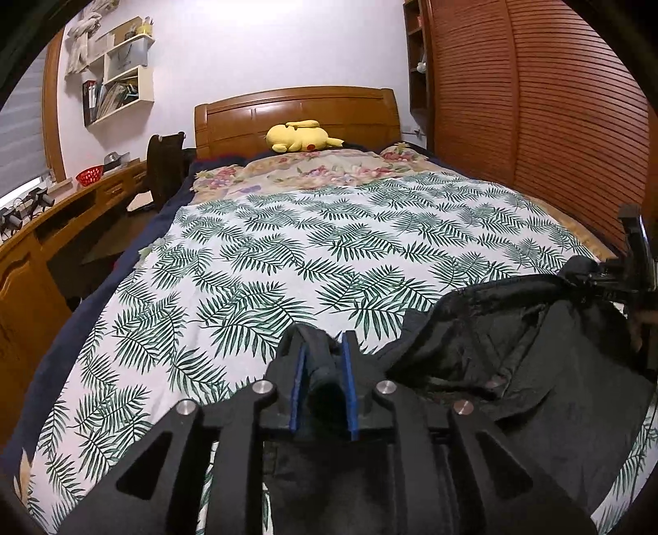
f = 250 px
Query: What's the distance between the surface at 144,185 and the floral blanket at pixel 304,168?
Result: approximately 1.105 m
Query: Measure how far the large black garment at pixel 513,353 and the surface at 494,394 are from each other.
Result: approximately 0.058 m
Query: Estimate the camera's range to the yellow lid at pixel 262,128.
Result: no yellow lid visible
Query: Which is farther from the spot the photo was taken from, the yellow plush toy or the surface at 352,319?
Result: the yellow plush toy
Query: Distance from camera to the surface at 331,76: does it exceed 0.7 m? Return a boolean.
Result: true
